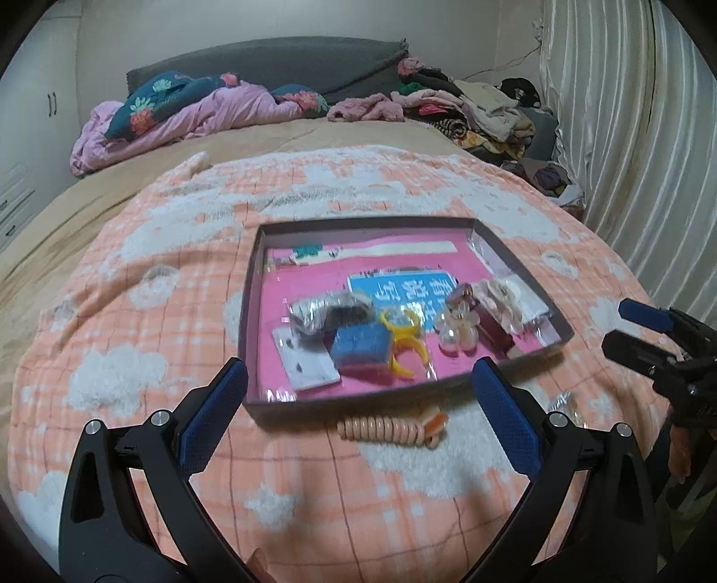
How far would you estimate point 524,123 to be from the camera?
1.369 metres

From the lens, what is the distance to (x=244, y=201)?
17.17 inches

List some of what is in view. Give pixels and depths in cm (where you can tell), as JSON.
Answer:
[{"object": "coiled hair tie", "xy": [389, 430]}, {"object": "blanket", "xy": [135, 314], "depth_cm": 24.2}]

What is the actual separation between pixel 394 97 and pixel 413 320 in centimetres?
198.3

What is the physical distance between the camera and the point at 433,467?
16.5 cm

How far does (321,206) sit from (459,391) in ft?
1.141

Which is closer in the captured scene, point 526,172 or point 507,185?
point 507,185

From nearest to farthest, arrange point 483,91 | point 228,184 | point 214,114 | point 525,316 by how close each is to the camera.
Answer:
1. point 525,316
2. point 228,184
3. point 214,114
4. point 483,91

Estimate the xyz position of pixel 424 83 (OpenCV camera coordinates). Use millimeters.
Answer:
(440, -1332, 1424)

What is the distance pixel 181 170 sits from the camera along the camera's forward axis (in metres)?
0.557

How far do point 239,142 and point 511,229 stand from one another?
3.136 ft

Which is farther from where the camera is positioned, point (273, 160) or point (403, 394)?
point (273, 160)

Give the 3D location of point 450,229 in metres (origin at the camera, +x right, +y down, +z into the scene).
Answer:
(0.132, -0.080, 0.375)

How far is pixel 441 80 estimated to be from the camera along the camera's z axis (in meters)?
1.441

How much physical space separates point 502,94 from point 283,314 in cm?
212.7

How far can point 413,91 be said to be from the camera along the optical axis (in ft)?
4.752

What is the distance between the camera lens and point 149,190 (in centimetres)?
49.8

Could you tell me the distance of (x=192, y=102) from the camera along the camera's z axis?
0.989 meters
